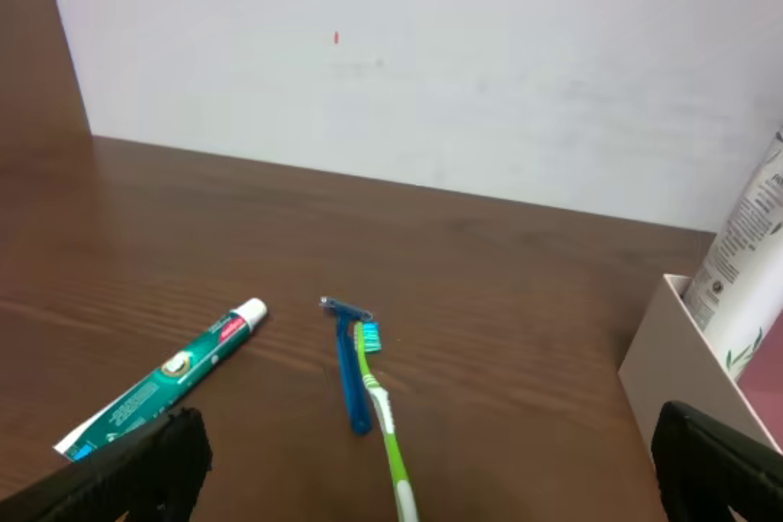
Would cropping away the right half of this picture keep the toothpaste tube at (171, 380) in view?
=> Yes.
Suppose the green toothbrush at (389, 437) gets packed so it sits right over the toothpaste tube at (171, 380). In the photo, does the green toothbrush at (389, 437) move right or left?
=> Left.
